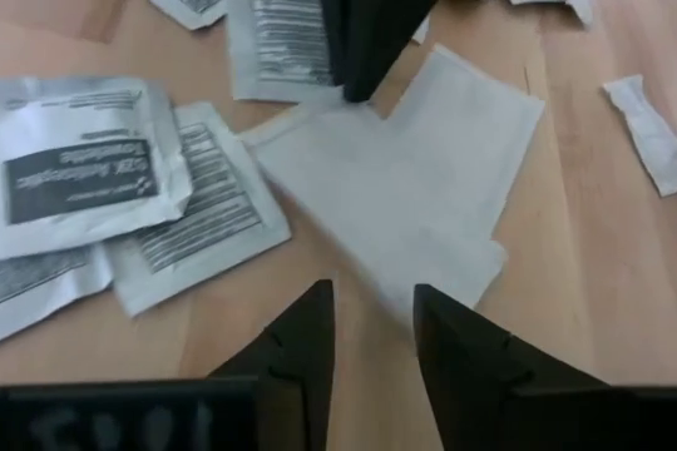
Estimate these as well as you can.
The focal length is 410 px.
Counting the narrow pale strip and the plain white packet at [414, 188], how many lie further left in the image than the plain white packet at [414, 188]: one or none?
=> none
To tow the narrow pale strip over to the plain white packet at [414, 188], which way should the robot drag it, right or left?
=> left
Looking from the bottom of the picture upward, is the narrow pale strip seen earlier than the plain white packet at [414, 188]?
=> no
Cropping slivers off the image's upper edge, which object is lost sooner, the plain white packet at [414, 188] or the narrow pale strip?
=> the narrow pale strip
